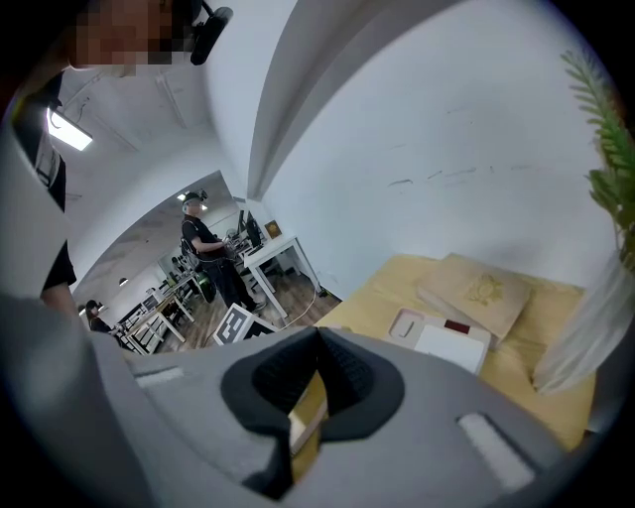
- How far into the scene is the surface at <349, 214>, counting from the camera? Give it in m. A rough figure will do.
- Its depth is about 0.7m.
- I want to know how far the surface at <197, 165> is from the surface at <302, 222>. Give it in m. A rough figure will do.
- I get 2.3m.
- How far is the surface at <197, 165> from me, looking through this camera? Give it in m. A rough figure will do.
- 1.9m or so.
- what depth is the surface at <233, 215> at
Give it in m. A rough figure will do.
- 4.0m, roughly.
